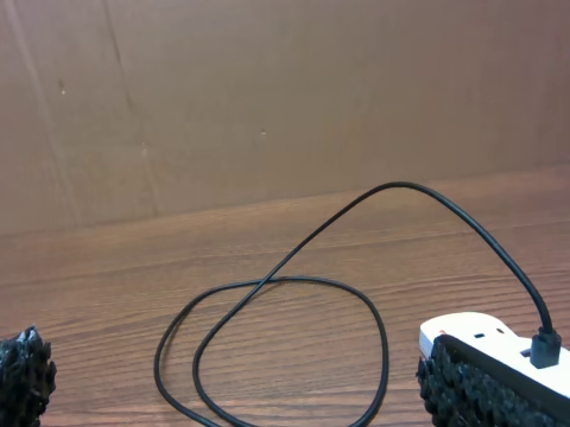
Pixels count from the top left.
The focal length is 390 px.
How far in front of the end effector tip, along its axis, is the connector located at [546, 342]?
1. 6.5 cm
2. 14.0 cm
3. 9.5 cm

3. 9.5 cm

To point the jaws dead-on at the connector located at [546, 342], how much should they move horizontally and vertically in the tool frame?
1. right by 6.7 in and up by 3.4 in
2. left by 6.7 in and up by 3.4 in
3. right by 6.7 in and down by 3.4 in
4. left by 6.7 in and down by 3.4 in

3. right by 6.7 in and down by 3.4 in

